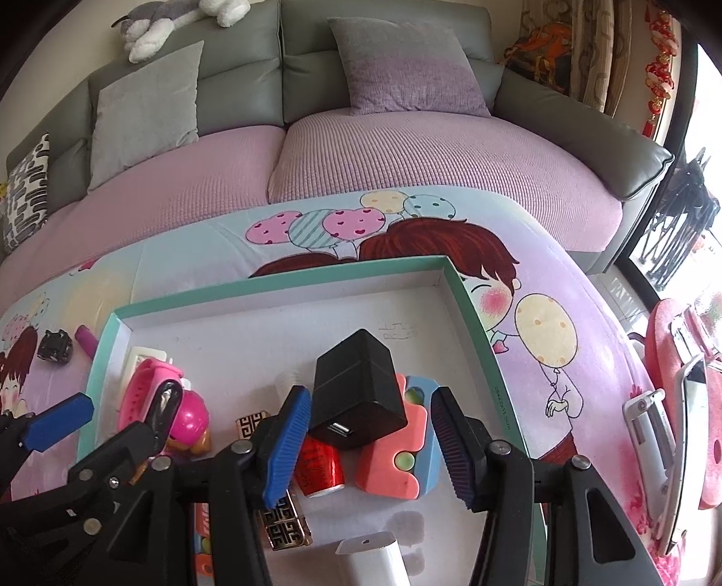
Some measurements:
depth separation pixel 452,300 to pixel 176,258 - 2.7 inches
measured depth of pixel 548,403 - 5.8 inches
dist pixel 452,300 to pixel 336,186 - 10.6 inches
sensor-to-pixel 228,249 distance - 10.5 inches
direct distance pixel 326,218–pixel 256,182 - 9.1 inches
